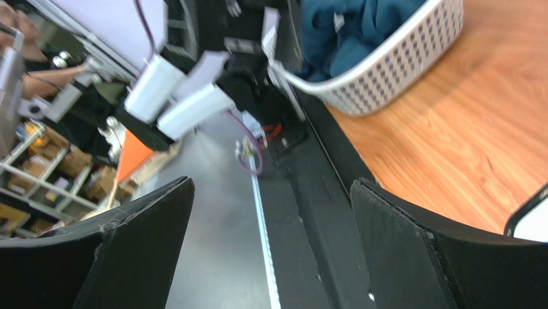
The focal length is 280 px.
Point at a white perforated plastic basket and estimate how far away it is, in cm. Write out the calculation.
Pixel: (358, 92)
Endpoints: (308, 93), (459, 31)
Apparent size = √((459 − 308)² + (93 − 31)²) = 163 px
Physical size ≈ 19.4 cm
Distance = focal length × physical size / apparent size = 280 × 19.4 / 163 = 33.3 cm
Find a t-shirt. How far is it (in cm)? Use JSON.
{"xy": [80, 132], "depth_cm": 148.4}
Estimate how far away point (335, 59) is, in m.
0.368
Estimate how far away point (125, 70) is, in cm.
70.3
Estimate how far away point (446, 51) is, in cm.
34.8
